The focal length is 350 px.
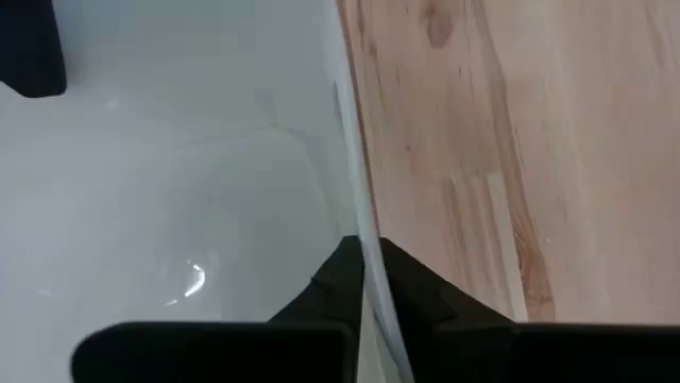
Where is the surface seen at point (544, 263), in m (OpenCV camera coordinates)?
(0.128, 0.044, 0.216)

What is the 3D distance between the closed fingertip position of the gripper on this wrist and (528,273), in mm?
158

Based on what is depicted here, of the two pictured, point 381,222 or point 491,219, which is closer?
point 491,219

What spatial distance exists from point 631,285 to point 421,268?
193 mm

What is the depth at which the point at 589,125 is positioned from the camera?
0.684 feet

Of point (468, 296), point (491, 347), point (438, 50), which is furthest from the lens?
point (438, 50)

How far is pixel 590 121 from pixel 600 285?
0.326ft

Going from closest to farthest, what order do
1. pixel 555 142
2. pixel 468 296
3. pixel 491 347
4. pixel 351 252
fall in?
1. pixel 491 347
2. pixel 468 296
3. pixel 351 252
4. pixel 555 142

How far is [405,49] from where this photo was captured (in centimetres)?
25.4

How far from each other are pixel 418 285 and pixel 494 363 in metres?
0.033

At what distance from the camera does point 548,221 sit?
0.216 metres

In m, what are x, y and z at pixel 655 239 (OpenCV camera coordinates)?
(0.179, 0.026, 0.195)

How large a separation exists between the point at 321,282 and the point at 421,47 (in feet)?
0.738

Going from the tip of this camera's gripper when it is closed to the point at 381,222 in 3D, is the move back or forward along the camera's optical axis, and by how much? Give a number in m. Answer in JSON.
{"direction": "forward", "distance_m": 0.148}

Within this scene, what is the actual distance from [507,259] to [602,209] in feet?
0.204

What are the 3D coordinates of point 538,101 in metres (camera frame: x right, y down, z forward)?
(0.126, -0.060, 0.219)

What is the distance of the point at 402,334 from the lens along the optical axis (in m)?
0.074

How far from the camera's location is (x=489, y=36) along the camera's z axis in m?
0.231

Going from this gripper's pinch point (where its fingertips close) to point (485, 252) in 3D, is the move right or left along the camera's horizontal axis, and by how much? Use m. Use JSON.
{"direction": "right", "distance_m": 0.085}

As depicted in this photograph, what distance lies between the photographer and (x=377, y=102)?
0.261 meters

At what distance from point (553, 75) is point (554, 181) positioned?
0.222 ft

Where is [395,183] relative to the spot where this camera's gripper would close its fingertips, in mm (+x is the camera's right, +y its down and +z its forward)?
(29, -27, 145)

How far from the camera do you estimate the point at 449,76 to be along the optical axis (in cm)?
24.1

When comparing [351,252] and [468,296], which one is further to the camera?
[351,252]

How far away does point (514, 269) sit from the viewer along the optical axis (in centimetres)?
22.3

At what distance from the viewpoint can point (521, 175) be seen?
222mm

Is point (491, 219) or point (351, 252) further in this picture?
point (491, 219)
